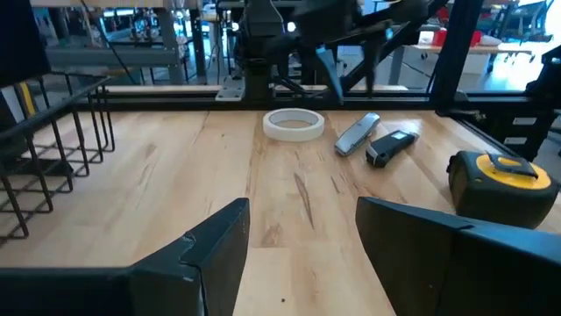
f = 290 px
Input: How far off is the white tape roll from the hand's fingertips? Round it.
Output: 13 inches.
